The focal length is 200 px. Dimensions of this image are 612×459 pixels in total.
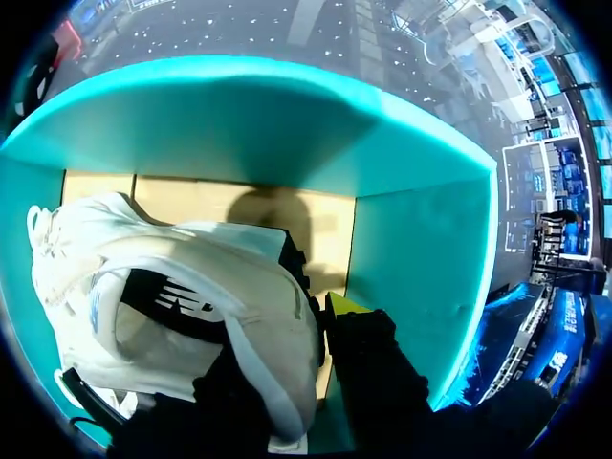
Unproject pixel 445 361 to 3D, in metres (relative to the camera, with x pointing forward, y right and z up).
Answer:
(0.067, 0.069, -0.073)

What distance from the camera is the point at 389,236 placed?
136mm

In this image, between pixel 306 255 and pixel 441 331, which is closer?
pixel 441 331

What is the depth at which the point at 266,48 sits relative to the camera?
0.17m

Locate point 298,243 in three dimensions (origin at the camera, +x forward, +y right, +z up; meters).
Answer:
(0.176, -0.010, -0.020)

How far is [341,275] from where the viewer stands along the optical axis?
189 mm

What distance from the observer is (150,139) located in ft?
0.21

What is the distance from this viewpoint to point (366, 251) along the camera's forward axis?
0.16 meters

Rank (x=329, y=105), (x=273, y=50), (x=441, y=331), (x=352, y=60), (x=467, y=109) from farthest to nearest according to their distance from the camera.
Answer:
(x=467, y=109)
(x=352, y=60)
(x=273, y=50)
(x=441, y=331)
(x=329, y=105)

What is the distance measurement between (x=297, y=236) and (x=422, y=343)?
0.13 metres

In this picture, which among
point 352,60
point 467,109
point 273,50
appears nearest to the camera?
point 273,50

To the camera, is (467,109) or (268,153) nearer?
(268,153)

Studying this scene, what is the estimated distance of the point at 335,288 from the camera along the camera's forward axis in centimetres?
18.7

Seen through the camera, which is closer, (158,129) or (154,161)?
(158,129)

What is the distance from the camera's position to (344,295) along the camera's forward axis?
0.19 metres

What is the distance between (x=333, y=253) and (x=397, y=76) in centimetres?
26.2

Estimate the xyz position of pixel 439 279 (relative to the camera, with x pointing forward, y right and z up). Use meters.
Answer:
(0.087, 0.067, -0.031)

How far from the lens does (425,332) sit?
8.8 cm

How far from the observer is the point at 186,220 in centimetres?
14.9

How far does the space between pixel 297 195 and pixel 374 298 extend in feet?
0.35

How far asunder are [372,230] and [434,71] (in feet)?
1.14

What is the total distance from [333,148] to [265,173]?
63 mm

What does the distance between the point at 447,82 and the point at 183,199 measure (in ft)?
1.50
